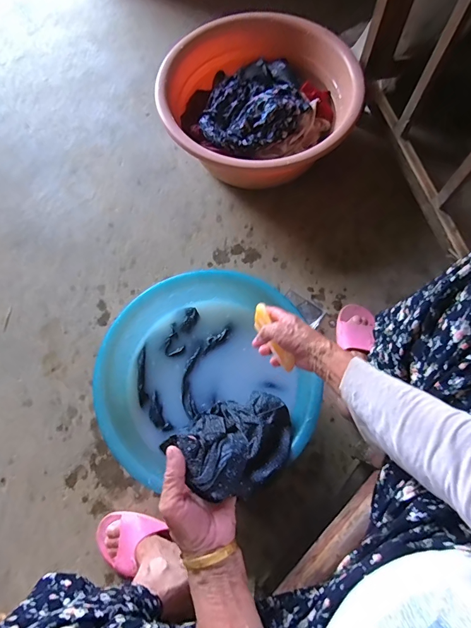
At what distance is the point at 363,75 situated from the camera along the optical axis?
0.798 m

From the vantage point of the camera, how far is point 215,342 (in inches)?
27.83

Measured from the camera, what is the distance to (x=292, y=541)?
2.114ft

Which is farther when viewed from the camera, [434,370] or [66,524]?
[66,524]

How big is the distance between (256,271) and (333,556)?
0.560m

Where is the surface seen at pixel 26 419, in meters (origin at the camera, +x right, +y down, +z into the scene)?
(-0.424, 0.213, 0.723)

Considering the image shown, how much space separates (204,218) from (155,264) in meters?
0.164

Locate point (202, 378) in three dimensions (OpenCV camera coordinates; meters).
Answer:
(-0.064, 0.125, 0.689)

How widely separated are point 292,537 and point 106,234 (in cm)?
75.8

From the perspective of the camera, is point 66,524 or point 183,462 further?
point 66,524

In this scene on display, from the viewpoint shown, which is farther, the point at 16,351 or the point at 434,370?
the point at 16,351

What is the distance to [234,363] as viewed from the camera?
697 mm

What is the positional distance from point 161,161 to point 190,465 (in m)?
0.801

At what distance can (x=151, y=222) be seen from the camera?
0.875 metres

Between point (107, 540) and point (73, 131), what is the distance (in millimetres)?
996

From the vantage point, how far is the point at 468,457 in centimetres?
31.3

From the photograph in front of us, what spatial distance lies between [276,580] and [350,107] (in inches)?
37.35

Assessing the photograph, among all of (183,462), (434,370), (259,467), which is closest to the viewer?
(183,462)

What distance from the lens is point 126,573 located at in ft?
2.005

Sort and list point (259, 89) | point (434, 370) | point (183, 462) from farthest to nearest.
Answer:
point (259, 89)
point (434, 370)
point (183, 462)

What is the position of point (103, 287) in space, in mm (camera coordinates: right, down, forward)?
(-306, -61, 825)

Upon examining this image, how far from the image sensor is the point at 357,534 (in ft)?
1.444

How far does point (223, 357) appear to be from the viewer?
0.701 meters
